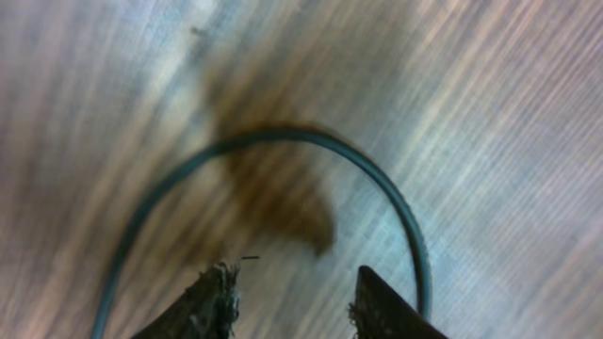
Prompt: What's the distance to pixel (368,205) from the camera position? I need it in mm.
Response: Around 106 mm

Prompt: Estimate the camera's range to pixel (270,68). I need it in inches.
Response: Around 3.5 in

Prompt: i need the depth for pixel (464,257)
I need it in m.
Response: Around 0.117 m

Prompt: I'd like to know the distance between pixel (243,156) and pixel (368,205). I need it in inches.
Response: Around 1.8 in

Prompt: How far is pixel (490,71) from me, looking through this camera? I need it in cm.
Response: Around 9.6 cm

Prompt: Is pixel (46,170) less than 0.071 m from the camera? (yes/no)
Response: No

